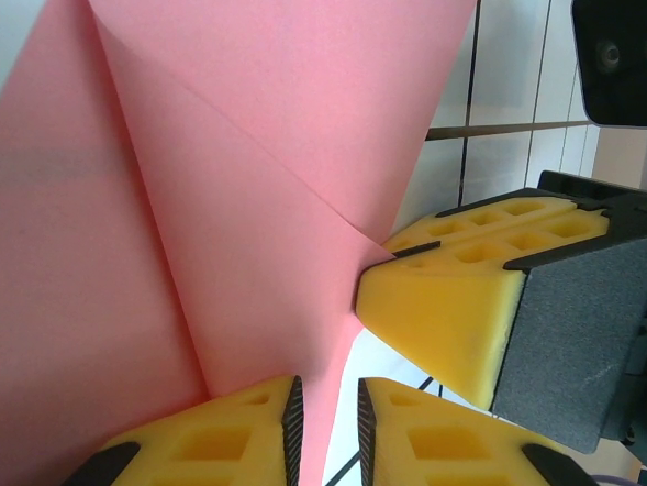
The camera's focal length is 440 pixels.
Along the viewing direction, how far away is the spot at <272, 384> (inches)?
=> About 3.4 inches
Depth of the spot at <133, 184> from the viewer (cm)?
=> About 6.4 centimeters
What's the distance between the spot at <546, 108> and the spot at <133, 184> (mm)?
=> About 259 millimeters
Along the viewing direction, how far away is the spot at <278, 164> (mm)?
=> About 86 millimeters
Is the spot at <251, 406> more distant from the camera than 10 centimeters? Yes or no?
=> No
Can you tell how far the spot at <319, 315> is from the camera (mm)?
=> About 105 millimeters
